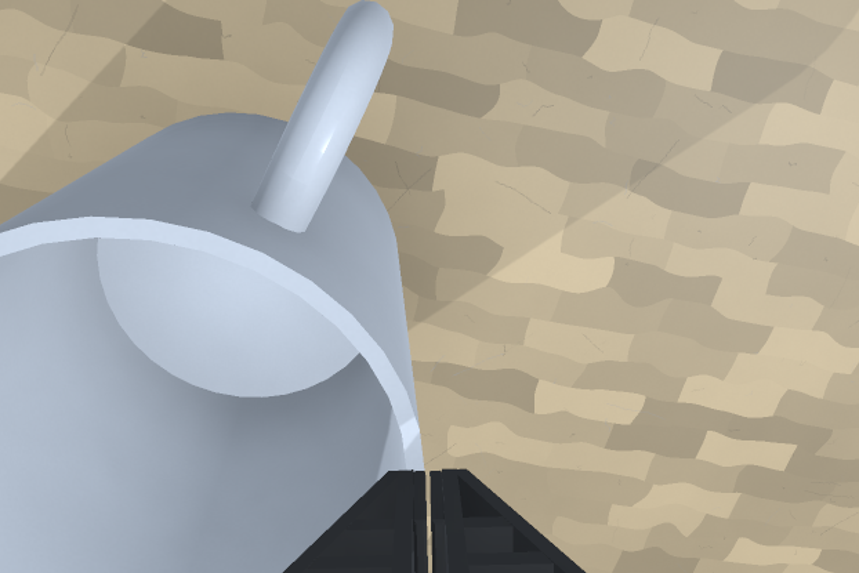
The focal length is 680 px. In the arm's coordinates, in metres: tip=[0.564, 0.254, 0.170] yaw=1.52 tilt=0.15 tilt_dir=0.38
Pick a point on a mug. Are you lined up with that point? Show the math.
Mug: pixel (151, 380)
Where the gripper would land: (401, 280)
Gap right in the image ≈ -0.076 m
Gap up in the image ≈ -0.023 m
Image right, in the arm's axes = (cos(yaw), sin(yaw)) = (cos(1.52), sin(1.52)) = (0.051, 0.999)
Image up, in the arm's axes = (-sin(yaw), cos(yaw)) = (-0.999, 0.051)
Move = gap right · image right + gap up · image up = -0.076 · (0.051, 0.999) + (-0.023) · (-0.999, 0.051) = (0.019, -0.077) m
Target = tip + move = (0.564, 0.254) + (0.019, -0.077) = (0.583, 0.177) m
Length of the move = √(0.019² + (-0.077)²) = 0.079 m
Lined up (within 0.02 m)? 0.079 ≥ 0.02, so no
